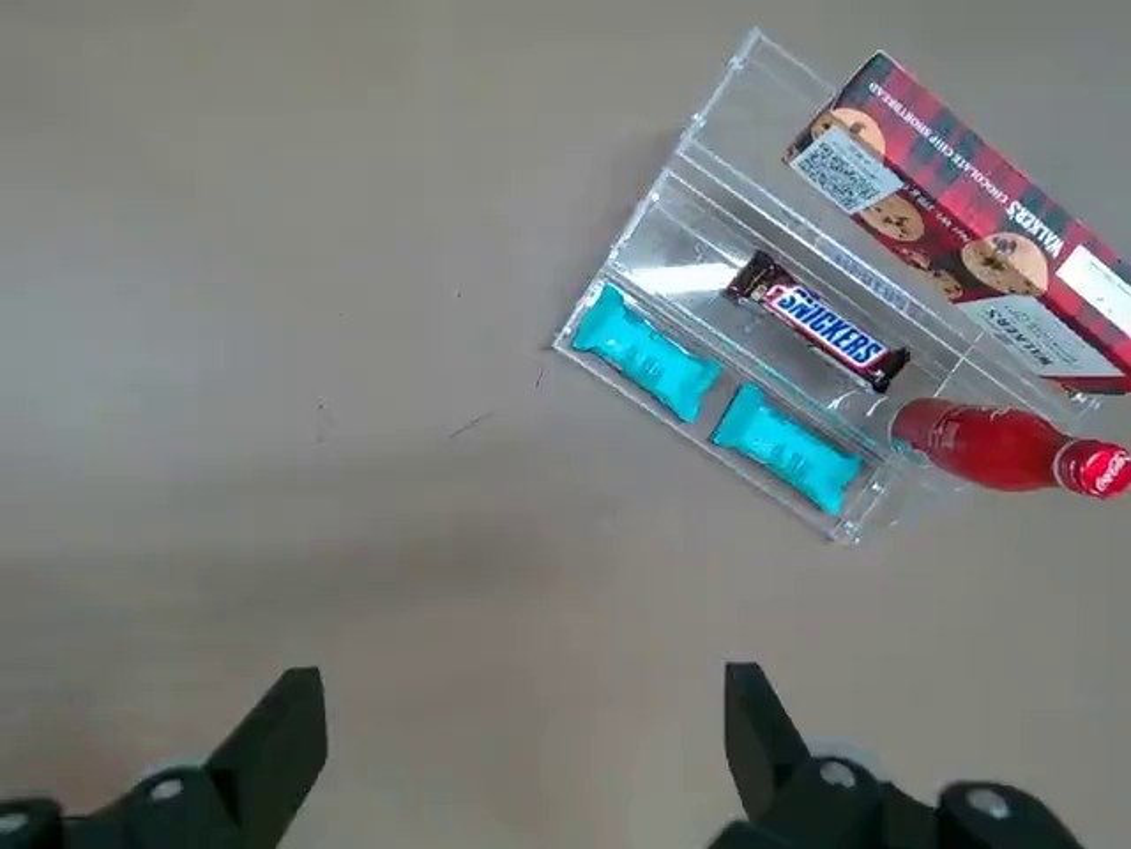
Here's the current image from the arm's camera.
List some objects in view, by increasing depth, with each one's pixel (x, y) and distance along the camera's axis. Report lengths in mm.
- red cookie box: [886, 151]; 346 mm
- red soda bottle: [1006, 450]; 391 mm
- brown chocolate bar: [762, 282]; 483 mm
- turquoise snack bar: [681, 379]; 548 mm
- clear plastic tray: [727, 191]; 549 mm
- turquoise snack bar: [751, 427]; 559 mm

